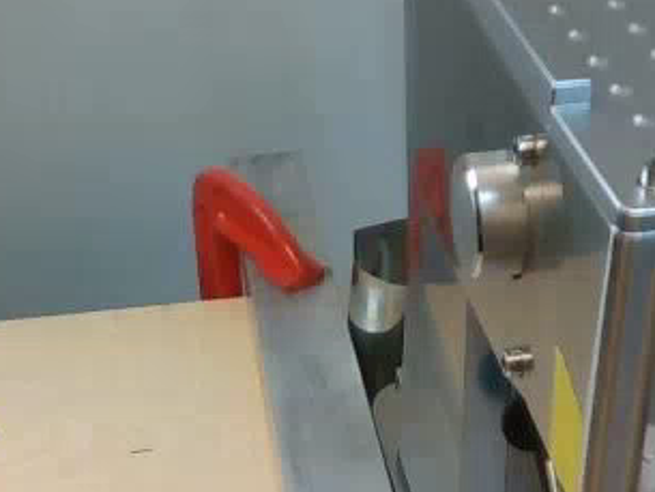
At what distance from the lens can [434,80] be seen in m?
0.469

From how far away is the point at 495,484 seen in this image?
483 mm

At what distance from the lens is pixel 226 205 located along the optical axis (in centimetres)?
80.2

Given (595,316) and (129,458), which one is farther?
(129,458)

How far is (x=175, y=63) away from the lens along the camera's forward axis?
0.901 metres

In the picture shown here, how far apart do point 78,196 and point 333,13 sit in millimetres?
222

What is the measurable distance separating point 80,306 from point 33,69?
188 mm

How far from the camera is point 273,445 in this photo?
2.142 feet

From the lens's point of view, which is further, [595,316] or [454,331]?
[454,331]

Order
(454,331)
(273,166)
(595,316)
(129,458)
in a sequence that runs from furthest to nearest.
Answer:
(273,166)
(129,458)
(454,331)
(595,316)

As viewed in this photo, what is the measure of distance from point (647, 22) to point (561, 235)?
8.1 centimetres

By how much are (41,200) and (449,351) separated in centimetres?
51.8

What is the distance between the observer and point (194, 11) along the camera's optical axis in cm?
88.7

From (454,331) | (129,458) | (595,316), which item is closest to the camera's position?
(595,316)

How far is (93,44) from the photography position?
88.8 cm

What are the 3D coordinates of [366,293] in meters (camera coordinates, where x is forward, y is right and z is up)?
(0.721, 0.021, -0.026)

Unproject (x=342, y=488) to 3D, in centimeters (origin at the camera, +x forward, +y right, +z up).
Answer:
(61.6, 0.7, -11.6)

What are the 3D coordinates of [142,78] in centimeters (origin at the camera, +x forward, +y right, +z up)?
(90.3, -12.6, 11.4)

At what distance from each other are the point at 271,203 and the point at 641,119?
0.527 m

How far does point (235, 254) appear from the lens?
831mm

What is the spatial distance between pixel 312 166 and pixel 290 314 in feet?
0.768

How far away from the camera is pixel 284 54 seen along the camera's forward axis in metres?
0.910

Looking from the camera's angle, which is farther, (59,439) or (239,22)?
(239,22)
